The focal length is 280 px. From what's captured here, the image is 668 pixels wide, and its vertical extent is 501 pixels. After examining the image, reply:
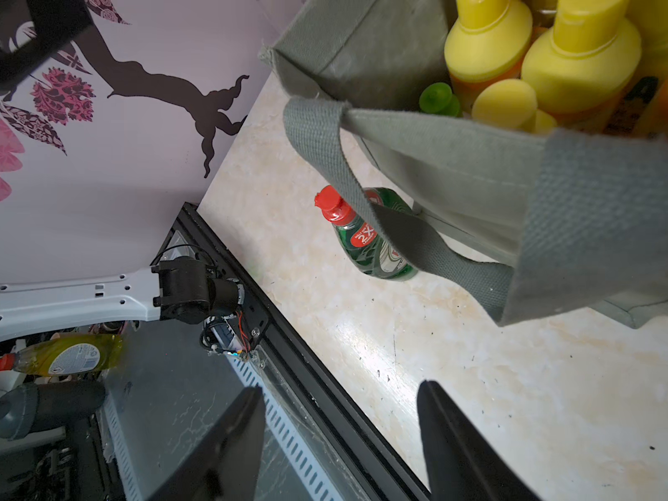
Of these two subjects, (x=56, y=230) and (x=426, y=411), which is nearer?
(x=426, y=411)

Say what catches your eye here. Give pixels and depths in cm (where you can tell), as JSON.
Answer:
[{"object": "strap handle", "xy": [341, 173]}, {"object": "green cap", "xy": [437, 98], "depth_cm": 20.0}]

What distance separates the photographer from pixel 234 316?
1.723ft

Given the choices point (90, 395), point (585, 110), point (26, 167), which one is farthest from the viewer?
point (90, 395)

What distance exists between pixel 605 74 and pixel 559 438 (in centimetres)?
30.2

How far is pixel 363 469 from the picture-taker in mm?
372

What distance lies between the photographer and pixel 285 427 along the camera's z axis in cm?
44.0

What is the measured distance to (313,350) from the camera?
1.450 ft

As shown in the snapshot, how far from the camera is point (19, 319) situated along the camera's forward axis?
0.331 metres

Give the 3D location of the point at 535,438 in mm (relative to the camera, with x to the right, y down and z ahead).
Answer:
(205, 178, 286)

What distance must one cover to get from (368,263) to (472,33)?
0.189 meters

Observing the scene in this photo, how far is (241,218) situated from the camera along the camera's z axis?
1.941ft

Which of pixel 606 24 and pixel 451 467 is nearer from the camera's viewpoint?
pixel 451 467

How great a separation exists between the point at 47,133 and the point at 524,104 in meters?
0.714

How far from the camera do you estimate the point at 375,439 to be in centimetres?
36.7

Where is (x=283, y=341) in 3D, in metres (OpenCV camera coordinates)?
(-0.083, 0.140, 0.473)

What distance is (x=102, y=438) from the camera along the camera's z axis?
69.0cm

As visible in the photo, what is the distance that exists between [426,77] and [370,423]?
0.377 metres
